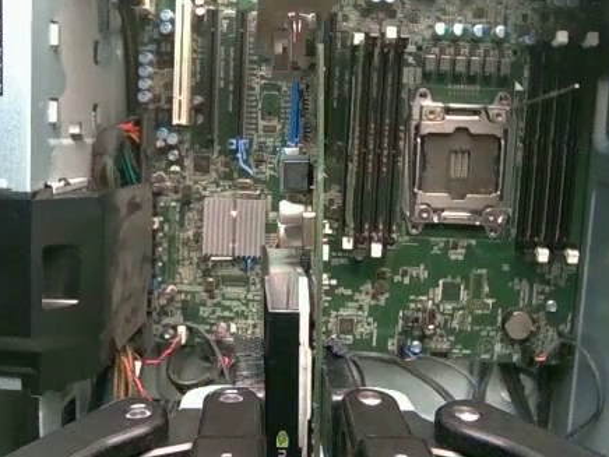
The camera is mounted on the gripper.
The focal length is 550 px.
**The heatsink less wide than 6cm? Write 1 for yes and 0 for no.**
1

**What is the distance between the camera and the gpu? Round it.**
12cm.

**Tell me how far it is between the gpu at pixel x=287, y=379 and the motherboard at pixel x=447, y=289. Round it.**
30cm.

